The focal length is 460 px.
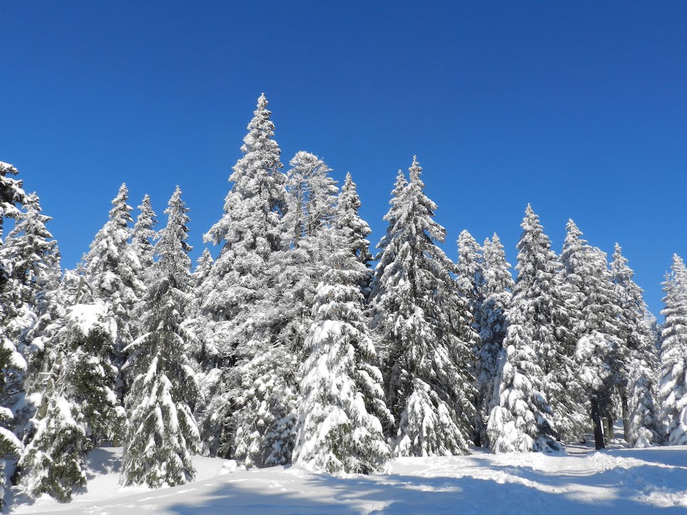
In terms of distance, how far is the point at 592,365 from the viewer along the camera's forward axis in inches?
1331

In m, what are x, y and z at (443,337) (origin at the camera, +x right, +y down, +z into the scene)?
(5.71, 4.56, 26.11)

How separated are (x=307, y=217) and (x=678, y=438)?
3024cm

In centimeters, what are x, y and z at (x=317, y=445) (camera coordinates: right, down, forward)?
(-95, 689, 1680)

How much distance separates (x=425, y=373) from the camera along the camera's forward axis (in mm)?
23906

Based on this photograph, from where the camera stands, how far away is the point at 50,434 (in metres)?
19.8

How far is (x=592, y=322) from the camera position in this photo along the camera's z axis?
116 ft

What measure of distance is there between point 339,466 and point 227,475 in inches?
155

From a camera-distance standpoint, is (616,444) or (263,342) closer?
(263,342)

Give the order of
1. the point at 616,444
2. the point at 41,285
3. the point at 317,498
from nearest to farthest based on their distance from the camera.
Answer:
1. the point at 317,498
2. the point at 41,285
3. the point at 616,444

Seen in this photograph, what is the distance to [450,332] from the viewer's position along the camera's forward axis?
26328 mm

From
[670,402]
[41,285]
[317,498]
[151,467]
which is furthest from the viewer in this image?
[670,402]

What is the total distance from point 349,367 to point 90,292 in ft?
44.7

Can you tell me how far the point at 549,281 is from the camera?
33.0 metres

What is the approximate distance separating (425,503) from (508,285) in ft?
100

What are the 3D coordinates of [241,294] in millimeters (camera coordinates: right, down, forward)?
(-5569, 2003, 25141)

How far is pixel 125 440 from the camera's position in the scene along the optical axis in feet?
67.8

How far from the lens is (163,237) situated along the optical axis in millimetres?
22500

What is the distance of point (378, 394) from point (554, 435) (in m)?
15.2

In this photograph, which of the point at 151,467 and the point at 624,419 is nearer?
the point at 151,467

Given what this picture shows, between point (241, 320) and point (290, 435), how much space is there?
6.76 metres

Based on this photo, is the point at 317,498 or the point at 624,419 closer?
the point at 317,498

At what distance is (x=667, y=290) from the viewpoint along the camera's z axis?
36.5 m
